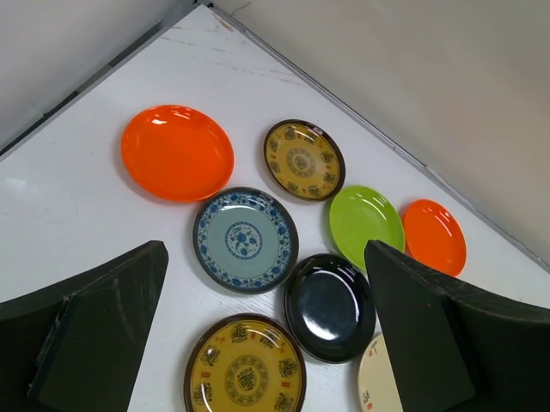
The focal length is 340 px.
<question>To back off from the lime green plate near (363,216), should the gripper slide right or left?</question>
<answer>left</answer>
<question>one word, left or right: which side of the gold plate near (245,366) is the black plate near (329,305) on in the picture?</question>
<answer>right</answer>
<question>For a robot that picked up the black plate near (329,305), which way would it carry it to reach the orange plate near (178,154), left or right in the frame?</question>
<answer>left</answer>
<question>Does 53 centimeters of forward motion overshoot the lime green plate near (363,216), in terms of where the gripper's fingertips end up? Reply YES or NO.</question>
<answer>YES</answer>
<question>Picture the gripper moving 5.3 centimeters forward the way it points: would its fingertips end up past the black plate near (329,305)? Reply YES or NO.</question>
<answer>NO</answer>
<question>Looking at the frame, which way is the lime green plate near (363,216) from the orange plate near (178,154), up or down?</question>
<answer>down</answer>
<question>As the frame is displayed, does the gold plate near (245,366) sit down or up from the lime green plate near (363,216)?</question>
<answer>down</answer>
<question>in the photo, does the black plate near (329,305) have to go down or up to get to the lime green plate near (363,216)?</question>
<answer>up</answer>
